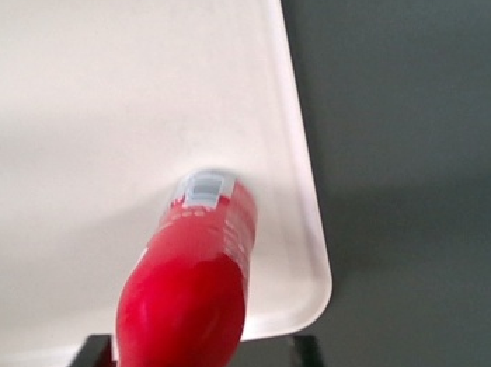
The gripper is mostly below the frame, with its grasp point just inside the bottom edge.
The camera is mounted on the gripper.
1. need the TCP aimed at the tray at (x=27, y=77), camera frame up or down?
up
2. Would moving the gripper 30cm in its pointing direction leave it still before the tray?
no
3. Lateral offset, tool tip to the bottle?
left by 0.4cm
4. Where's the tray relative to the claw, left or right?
left
